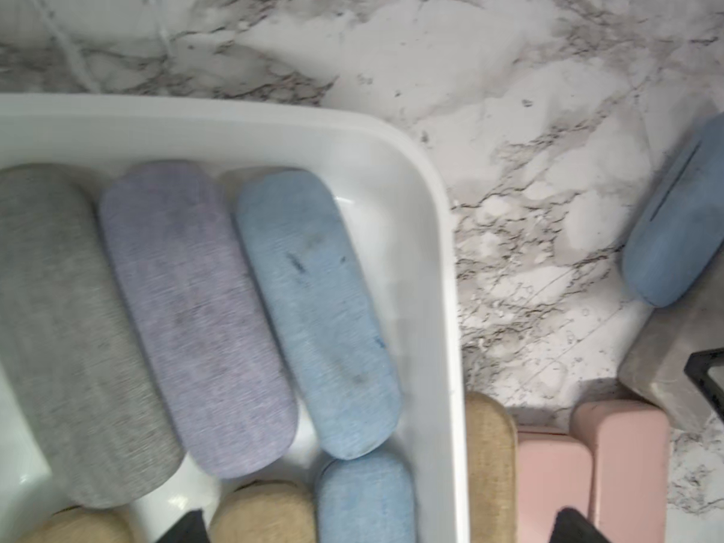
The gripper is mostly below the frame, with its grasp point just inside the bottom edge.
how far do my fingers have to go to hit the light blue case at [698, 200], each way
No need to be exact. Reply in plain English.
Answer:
Looks like 23 centimeters to the right, 2 centimeters up and 22 centimeters forward.
